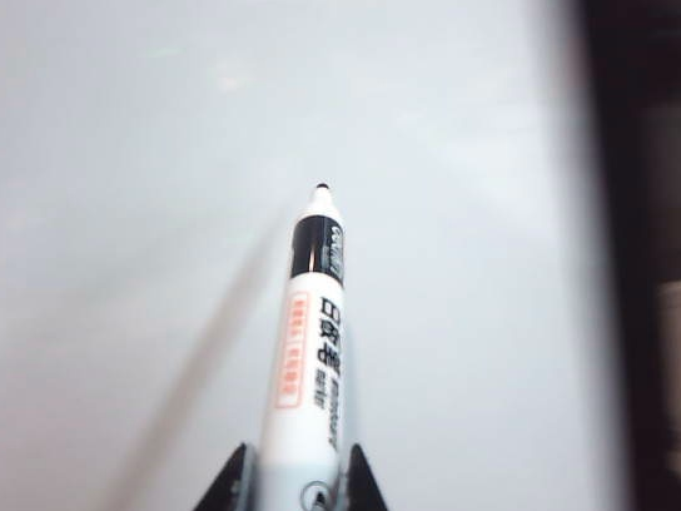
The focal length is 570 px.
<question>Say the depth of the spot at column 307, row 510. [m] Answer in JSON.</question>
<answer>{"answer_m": 0.083}</answer>
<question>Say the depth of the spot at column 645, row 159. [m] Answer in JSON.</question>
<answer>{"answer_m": 0.238}</answer>
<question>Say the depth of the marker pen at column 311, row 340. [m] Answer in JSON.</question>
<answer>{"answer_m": 0.117}</answer>
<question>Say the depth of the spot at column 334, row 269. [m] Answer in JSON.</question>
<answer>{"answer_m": 0.139}</answer>
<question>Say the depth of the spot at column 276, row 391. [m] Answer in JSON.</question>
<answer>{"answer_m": 0.107}</answer>
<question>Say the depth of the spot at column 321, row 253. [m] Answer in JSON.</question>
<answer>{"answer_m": 0.141}</answer>
